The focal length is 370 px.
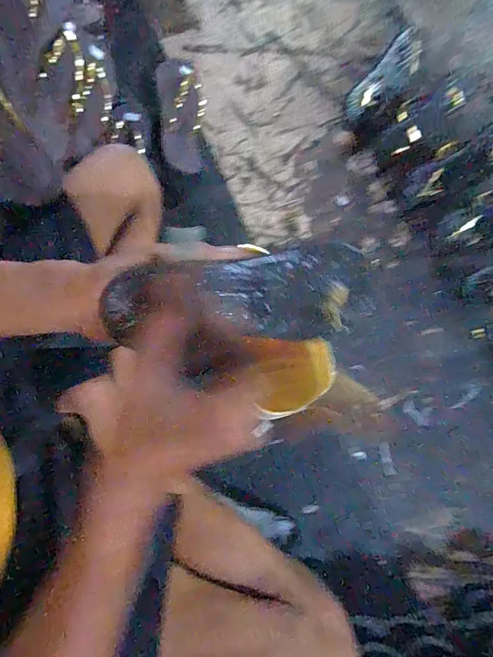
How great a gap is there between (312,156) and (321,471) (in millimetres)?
529

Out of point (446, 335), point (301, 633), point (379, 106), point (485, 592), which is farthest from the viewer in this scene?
point (379, 106)

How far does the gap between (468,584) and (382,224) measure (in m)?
0.518

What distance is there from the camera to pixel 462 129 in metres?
0.639

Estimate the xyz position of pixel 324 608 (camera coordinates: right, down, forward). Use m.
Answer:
(0.073, 0.268, 0.365)

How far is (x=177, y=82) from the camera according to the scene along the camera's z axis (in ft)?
2.044

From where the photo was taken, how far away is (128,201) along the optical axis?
49.4 cm

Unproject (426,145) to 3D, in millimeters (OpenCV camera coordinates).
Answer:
(303, -311, 638)

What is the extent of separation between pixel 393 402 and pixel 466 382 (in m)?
0.117

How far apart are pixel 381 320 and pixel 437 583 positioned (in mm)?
351

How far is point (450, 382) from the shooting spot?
0.574 metres

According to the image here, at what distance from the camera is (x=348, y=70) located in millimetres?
708

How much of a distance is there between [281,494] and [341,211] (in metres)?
0.457

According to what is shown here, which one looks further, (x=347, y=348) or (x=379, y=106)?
(x=379, y=106)

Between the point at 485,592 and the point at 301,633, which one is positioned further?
the point at 485,592

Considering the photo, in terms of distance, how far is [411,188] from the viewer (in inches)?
25.24

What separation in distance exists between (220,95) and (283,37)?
0.189 metres

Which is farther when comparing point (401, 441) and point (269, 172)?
point (269, 172)

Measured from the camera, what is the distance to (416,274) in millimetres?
618

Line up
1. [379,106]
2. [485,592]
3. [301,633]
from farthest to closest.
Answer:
[379,106]
[485,592]
[301,633]

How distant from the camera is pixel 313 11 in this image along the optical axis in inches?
29.13

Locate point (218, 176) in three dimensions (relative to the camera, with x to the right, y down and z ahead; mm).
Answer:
(-51, -268, 644)

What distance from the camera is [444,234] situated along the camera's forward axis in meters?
0.618
